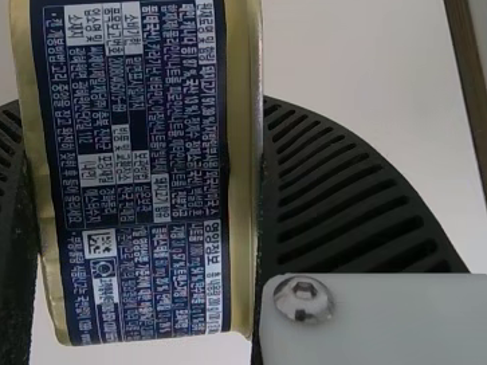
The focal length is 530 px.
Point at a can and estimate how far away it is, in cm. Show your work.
Position in the image: (138, 63)
Endpoints: (28, 161), (260, 139)
Apparent size = sqrt((260 - 28)^2 + (161 - 139)^2) = 233 px
True size ≈ 4.4 cm
Depth = focal length * true size / apparent size = 530 * 4.4 / 233 = 10.0 cm
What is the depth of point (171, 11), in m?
0.095
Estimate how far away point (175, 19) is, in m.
0.096
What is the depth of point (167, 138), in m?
0.100
